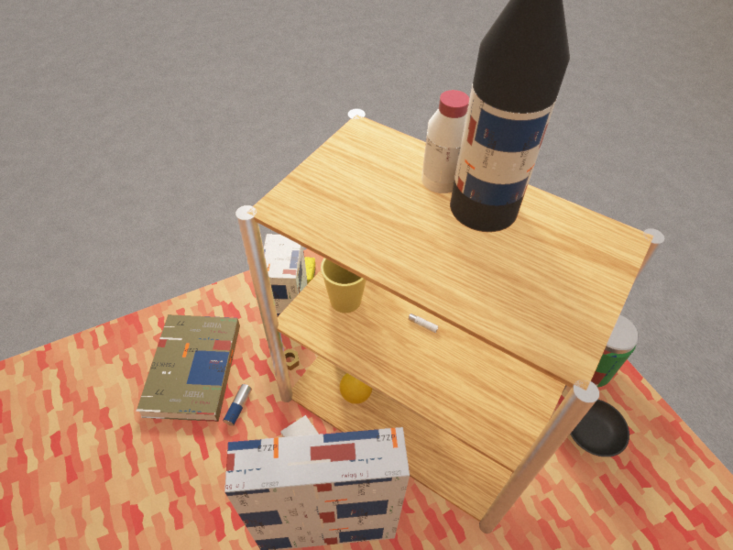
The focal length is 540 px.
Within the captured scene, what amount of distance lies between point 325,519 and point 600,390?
1.833 feet

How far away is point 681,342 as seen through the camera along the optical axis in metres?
1.862

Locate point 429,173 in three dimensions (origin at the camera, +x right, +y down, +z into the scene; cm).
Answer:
(7.0, -11.4, 60.8)

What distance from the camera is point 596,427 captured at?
0.927m

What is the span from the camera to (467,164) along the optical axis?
535 mm

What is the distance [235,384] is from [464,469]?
421 mm

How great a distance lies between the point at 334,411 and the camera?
0.933 metres

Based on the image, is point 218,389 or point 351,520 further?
point 218,389

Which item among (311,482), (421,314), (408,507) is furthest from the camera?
(408,507)

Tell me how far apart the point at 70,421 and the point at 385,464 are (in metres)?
0.619

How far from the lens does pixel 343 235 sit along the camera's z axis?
0.578 metres

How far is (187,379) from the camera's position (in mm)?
943

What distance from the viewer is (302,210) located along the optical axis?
23.63 inches

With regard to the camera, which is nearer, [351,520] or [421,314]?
[351,520]

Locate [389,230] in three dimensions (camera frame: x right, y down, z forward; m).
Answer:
(0.025, -0.048, 0.583)

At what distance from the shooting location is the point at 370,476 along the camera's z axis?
58.9 centimetres

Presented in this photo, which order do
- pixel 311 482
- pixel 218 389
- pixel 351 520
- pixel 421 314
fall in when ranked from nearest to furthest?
pixel 311 482
pixel 351 520
pixel 421 314
pixel 218 389

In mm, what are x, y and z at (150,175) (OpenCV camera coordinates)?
(-933, -430, 2343)

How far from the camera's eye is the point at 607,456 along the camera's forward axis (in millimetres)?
874

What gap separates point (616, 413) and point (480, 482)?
0.883 feet

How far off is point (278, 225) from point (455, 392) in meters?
0.324

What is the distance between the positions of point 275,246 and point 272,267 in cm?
4.8

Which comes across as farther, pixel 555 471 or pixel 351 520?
pixel 555 471
